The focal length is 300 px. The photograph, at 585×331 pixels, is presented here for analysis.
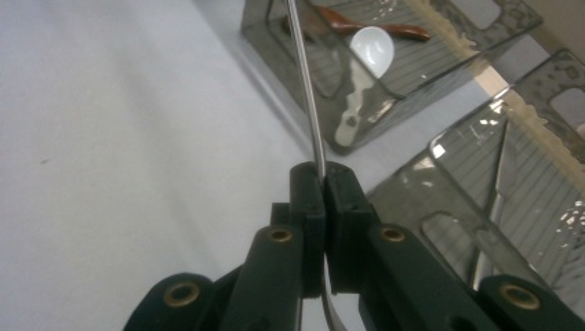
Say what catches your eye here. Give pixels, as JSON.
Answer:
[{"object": "thin metal utensil", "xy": [306, 83]}]

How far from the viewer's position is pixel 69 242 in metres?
0.160

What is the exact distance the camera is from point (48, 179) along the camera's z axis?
6.70 inches

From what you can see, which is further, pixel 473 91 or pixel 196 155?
pixel 473 91

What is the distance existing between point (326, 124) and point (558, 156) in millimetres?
283

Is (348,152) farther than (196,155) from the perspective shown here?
Yes

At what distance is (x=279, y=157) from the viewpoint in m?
0.223

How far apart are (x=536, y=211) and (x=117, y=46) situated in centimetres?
39.0

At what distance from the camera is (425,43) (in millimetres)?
353

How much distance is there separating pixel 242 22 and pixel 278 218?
22.6cm

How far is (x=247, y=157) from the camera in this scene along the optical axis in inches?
8.47

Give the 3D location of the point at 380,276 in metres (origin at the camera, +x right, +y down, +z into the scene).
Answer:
(0.019, 0.024, 0.064)

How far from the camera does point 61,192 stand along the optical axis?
0.169m

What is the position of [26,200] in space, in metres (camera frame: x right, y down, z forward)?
(-0.145, 0.019, 0.162)

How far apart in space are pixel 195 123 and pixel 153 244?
0.088 metres

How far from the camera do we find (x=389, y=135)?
26.8 cm

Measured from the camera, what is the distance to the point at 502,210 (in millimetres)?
270

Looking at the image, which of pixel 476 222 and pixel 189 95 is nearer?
pixel 476 222
